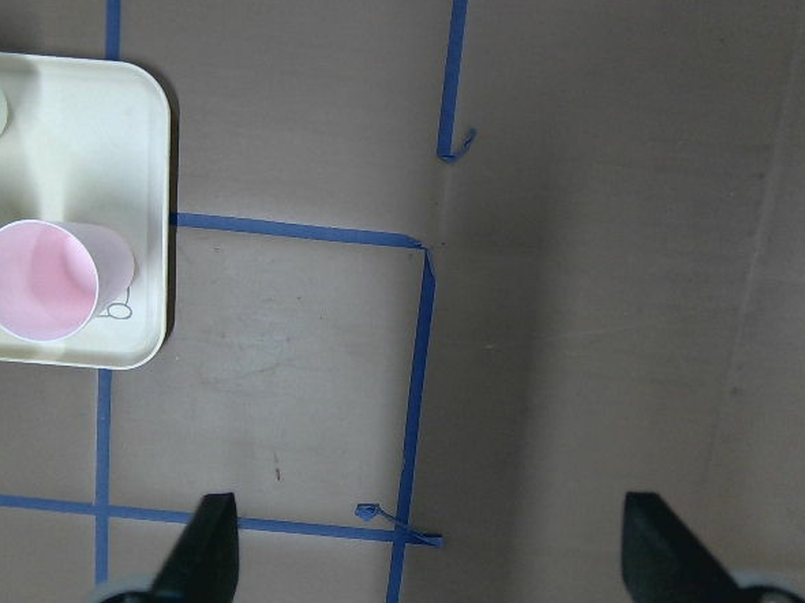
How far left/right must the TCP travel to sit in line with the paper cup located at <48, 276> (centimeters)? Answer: That's 25.7 cm left.
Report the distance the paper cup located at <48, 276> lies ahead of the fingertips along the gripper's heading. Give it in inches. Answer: 11.6 in forward.
